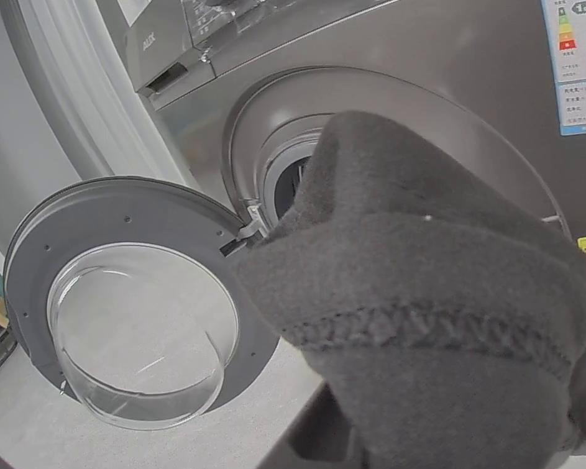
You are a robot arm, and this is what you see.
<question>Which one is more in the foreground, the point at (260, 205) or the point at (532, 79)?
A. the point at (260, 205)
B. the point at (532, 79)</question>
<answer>B</answer>
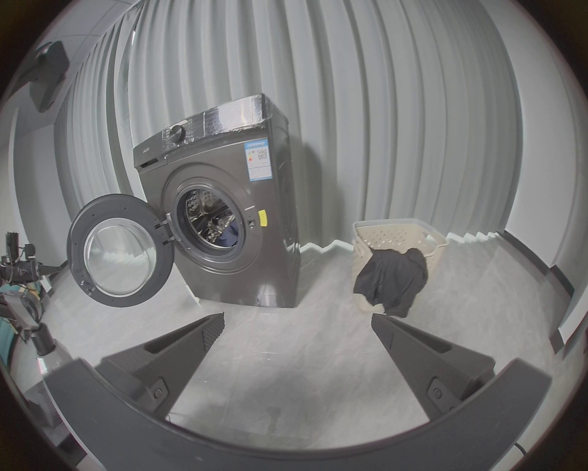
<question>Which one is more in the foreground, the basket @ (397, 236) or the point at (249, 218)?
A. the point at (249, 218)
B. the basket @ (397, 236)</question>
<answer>A</answer>
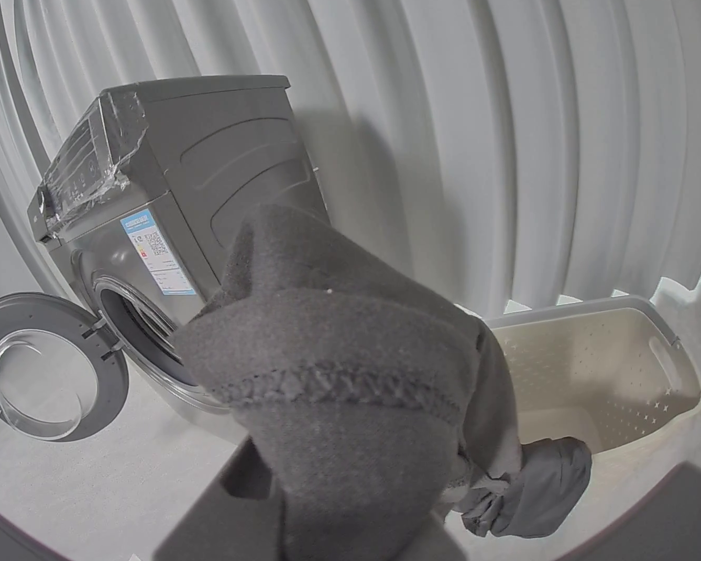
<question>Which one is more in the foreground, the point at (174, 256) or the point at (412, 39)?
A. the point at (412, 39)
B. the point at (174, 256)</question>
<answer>B</answer>
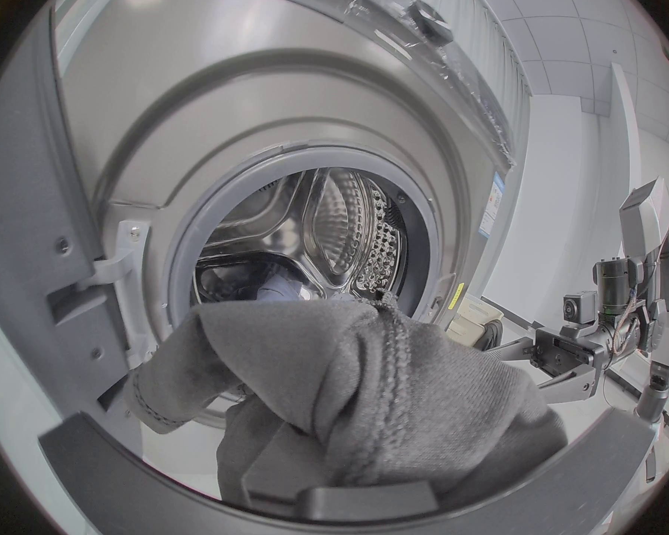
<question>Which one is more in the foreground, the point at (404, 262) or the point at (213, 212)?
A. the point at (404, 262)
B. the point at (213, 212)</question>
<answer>B</answer>
